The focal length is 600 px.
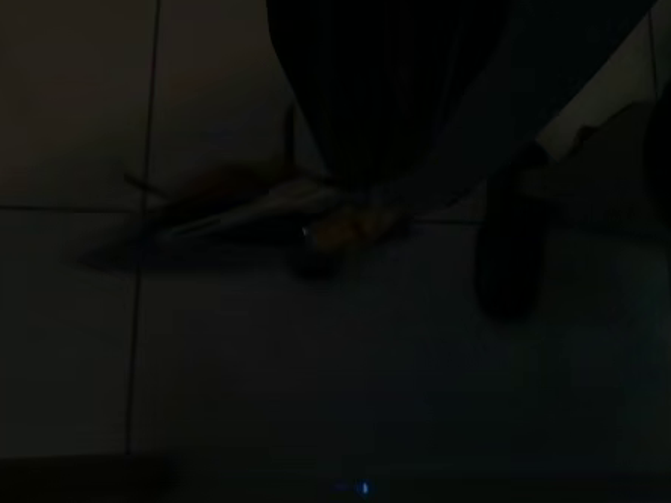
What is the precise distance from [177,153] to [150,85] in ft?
0.276

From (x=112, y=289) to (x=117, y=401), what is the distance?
11.9cm

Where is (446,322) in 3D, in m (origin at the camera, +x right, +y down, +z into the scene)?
(0.119, 0.077, 0.651)

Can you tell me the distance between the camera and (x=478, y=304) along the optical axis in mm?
662

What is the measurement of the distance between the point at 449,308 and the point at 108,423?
382mm

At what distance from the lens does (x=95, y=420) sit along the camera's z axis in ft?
2.048

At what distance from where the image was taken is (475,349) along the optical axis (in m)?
0.655

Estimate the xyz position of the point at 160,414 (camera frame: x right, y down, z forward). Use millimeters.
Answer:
(-184, 173, 630)

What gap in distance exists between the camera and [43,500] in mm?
380

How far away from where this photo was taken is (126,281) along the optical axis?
0.645 meters

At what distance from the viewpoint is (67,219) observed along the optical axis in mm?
651

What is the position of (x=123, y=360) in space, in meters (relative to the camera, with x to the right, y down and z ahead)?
(-0.226, 0.116, 0.635)

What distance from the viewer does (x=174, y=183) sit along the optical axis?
66.0 centimetres

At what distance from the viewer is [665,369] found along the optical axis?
0.668 meters

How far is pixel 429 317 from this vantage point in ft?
2.136

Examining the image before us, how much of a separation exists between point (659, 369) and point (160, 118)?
0.616 meters

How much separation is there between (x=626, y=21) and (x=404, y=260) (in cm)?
56.4
